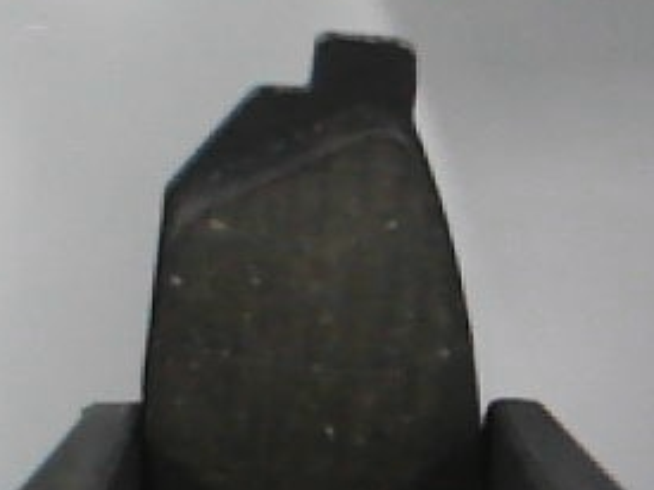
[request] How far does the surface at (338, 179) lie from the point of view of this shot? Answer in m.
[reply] 0.13 metres
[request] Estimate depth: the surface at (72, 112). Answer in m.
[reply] 2.15 metres
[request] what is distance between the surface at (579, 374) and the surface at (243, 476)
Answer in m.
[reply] 1.58 metres
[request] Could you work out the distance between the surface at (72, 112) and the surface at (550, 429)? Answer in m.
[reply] 2.10 metres
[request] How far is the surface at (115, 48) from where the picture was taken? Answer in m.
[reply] 2.36 metres
